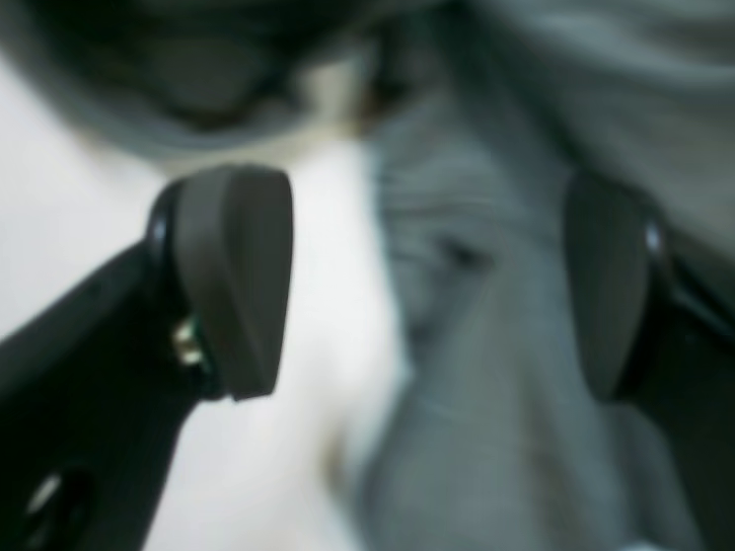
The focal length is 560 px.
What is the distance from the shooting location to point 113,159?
0.549ft

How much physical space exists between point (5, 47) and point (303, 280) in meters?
0.103

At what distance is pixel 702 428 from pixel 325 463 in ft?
0.468

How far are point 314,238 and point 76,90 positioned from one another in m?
0.077

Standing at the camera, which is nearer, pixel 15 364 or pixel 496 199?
pixel 15 364

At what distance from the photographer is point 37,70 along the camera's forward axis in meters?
0.160

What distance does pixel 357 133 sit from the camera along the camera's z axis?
0.157 meters

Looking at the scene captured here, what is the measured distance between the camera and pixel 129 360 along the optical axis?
0.257 feet

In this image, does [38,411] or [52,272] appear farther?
[52,272]

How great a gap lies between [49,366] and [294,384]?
0.123 metres

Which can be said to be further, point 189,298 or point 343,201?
point 343,201

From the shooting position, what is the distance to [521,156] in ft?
0.521

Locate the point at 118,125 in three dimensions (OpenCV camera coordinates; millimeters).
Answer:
(-71, -43, 165)

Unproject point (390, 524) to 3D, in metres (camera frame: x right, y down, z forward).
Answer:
(0.009, 0.084, 0.194)

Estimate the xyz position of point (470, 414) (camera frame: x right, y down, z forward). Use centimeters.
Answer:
(3.5, 4.7, 18.7)

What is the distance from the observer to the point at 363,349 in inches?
7.30

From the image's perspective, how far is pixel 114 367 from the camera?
7.6cm

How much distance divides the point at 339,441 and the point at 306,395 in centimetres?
2.0

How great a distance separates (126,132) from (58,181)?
2.4 centimetres

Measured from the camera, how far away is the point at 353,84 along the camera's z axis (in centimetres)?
15.4

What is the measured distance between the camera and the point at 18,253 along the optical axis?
6.72 inches
